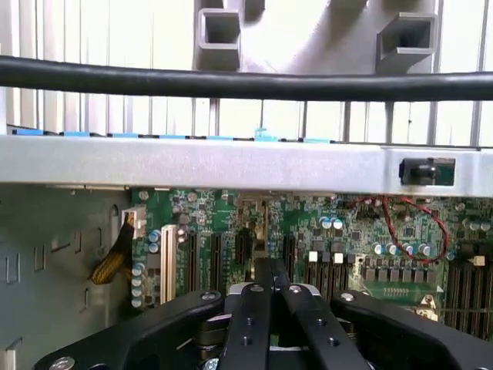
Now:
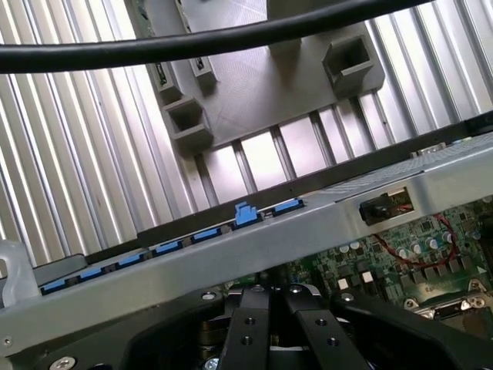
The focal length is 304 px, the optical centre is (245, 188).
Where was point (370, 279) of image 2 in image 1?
[340, 261]
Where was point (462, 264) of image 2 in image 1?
[426, 277]
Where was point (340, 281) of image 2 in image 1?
[310, 253]
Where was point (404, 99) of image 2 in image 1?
[436, 105]
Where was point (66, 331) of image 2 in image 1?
[32, 179]
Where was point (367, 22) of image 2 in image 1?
[436, 12]
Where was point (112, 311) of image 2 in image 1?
[94, 175]
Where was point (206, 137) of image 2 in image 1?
[232, 62]
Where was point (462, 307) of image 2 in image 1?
hidden
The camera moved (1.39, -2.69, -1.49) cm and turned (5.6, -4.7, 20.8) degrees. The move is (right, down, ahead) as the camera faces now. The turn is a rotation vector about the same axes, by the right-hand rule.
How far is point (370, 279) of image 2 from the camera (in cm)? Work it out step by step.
In image 1: (340, 261)
Lens distortion: small
Corrected for the turn = (340, 261) rotated by (-5.6, 4.7, -20.8) degrees = (397, 250)
Shift in y = 250 − 279 = -29 px
Pixels from centre = 250 − 188 = 62 px
Depth = (focal length × move down − pixels from centre × move ahead) ÷ shift = (304 × (-2.69) − 62 × (-1.49)) ÷ (-29) = (-817.76 − (-92.38)) ÷ (-29) = -725.38 ÷ (-29) = 25.0 cm
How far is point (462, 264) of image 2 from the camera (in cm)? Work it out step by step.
In image 1: (426, 277)
Lens distortion: small
Corrected for the turn = (426, 277) rotated by (-5.6, 4.7, -20.8) degrees = (494, 234)
Shift in x = 494 − 462 = 32 px
Pixels from centre = 494 − 245 = 249 px
Depth = (focal length × move right − pixels from centre × move ahead) ÷ shift = (304 × 1.39 − 249 × (-1.49)) ÷ 32 = (422.56 − (-371.01)) ÷ 32 = 793.57 ÷ 32 = 24.8 cm
